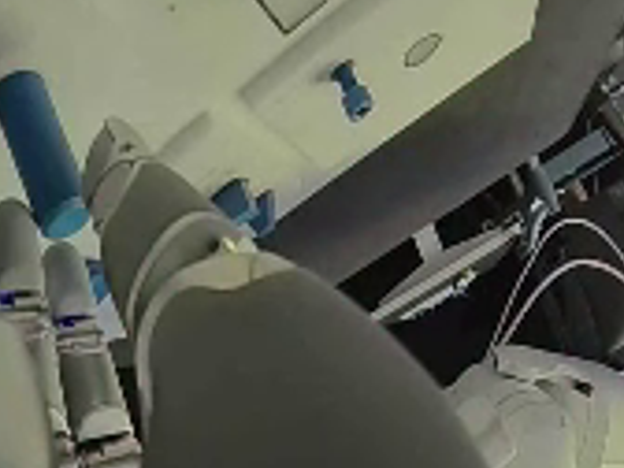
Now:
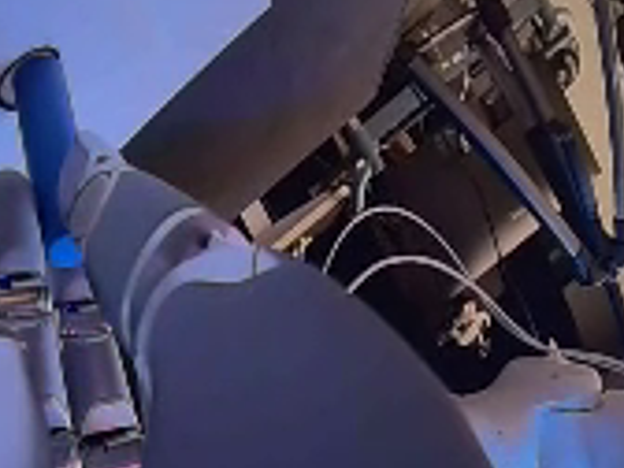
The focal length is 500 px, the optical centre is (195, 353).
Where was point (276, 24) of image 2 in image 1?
[526, 52]
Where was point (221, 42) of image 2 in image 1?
[494, 61]
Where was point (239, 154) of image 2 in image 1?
[467, 156]
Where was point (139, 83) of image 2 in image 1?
[449, 76]
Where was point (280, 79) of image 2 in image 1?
[513, 99]
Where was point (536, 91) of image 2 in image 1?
out of view
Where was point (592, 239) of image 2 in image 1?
out of view
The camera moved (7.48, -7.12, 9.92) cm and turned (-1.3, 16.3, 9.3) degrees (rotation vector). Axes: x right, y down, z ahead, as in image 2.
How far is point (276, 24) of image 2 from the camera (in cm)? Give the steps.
In image 1: (526, 52)
Lens distortion: too large to triangulate
Depth by eye: about 24.0 cm
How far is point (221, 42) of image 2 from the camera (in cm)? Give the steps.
In image 1: (494, 61)
Lens distortion: too large to triangulate
Depth by eye: about 21.4 cm
